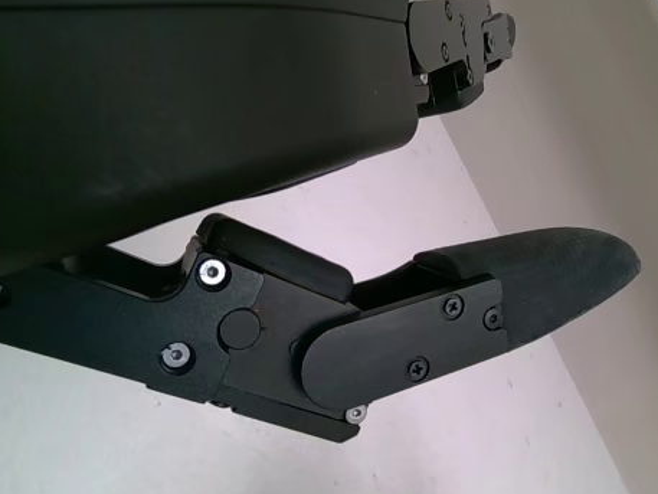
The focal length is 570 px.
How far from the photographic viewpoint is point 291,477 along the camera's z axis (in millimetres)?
255

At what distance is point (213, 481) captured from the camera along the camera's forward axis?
22.4cm

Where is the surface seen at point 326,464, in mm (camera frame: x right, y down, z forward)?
(-1, 107, 276)

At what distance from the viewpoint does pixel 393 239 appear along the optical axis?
0.444 m

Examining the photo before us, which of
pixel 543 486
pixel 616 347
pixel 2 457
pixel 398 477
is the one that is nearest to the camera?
pixel 2 457

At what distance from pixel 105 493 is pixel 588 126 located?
0.505 metres

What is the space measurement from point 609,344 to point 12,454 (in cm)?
57.9

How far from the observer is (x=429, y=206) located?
1.722ft

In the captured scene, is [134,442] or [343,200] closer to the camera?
[134,442]

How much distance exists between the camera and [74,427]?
0.194m

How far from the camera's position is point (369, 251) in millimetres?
408

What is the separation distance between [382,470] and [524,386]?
0.251 m

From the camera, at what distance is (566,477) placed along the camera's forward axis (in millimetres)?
494

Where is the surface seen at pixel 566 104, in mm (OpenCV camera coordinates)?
(229, -137, 532)

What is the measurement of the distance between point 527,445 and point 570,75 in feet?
1.114

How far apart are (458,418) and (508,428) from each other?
81 mm

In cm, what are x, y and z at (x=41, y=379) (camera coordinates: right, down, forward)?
(-9.6, 4.4, 19.3)

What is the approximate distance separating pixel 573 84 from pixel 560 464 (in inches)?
13.93

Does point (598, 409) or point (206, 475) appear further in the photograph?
point (598, 409)

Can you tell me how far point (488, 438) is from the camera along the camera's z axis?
41.2 cm

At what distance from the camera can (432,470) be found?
0.343 m

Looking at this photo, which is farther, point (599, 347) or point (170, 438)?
point (599, 347)

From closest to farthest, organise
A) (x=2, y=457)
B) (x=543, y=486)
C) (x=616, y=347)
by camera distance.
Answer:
1. (x=2, y=457)
2. (x=543, y=486)
3. (x=616, y=347)
